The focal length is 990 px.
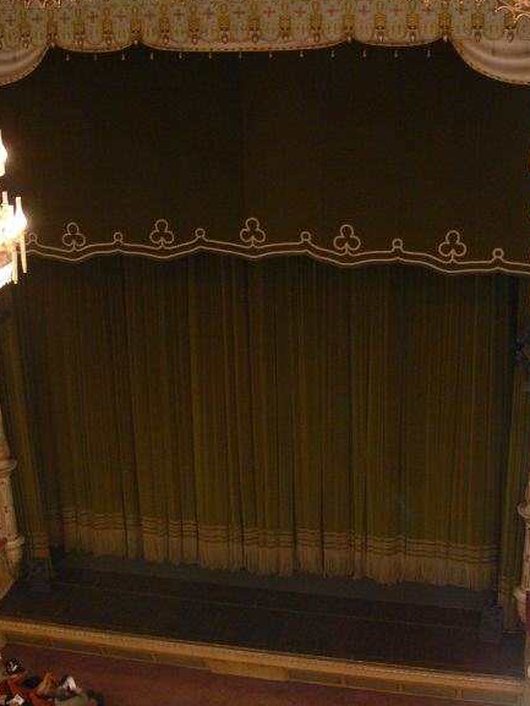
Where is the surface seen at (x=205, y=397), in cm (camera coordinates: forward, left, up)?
(1207, 72, -53)

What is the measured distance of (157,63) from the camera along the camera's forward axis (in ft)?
34.3

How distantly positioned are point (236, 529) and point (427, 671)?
9.88 ft

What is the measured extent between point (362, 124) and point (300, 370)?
3.05 metres

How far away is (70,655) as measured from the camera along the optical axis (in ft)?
39.1

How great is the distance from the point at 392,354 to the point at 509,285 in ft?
5.06

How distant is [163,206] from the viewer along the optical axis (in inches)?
422

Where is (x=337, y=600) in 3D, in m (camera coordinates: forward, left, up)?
(11.91, -0.86, -2.95)

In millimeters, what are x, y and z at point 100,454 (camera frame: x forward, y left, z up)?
(12603, 2059, -1276)

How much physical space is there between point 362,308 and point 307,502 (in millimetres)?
2552

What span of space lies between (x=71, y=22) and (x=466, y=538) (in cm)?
714

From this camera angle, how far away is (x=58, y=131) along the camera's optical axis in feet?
35.3

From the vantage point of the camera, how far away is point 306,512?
12120 mm

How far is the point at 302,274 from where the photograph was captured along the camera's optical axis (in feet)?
36.9

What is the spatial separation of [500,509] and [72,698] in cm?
514

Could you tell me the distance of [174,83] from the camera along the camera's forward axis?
34.2 feet

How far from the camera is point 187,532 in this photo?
12.7 metres

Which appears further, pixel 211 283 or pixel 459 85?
pixel 211 283

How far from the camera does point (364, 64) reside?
32.5 feet

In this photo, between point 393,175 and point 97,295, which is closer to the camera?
point 393,175

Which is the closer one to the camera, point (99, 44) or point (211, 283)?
point (99, 44)
